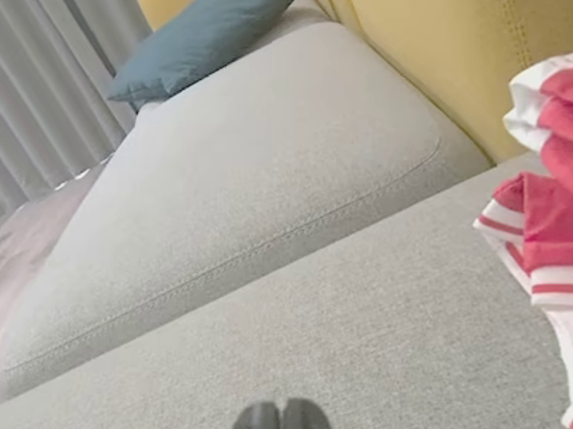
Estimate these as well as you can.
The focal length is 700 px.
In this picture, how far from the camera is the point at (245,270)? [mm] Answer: ~648 millimetres.
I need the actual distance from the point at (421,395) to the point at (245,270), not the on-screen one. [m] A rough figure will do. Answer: ~0.40 metres.
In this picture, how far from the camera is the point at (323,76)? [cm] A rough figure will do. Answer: ~103 centimetres.
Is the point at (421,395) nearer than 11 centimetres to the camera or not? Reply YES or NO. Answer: NO.
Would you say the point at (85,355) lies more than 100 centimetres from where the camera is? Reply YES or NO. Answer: NO.
